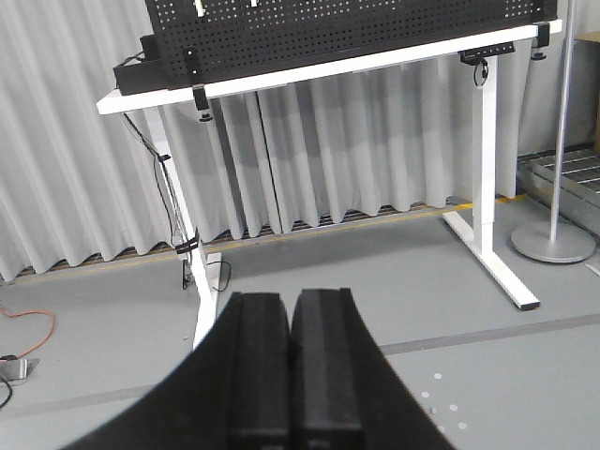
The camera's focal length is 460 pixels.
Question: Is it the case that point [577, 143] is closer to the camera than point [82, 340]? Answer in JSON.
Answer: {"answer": false}

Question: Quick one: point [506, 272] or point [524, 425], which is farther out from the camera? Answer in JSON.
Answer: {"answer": "point [506, 272]"}

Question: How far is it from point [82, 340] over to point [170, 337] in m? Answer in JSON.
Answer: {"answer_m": 0.33}

